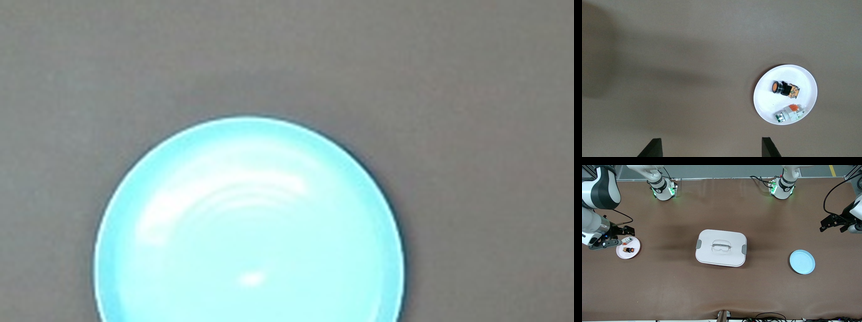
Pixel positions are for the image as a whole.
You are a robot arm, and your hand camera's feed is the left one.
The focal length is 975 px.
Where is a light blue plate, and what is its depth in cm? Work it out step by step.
Position in the image: (251, 272)
Opposite edges: (94, 272), (404, 272)
Size in pixels = 404 − 94 = 310 px
True size ≈ 18.7 cm
Depth = focal length × true size / size in pixels = 975 × 18.7 / 310 = 58.8 cm
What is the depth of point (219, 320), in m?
0.60
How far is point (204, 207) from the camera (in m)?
0.59
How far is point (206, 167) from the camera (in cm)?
58.8
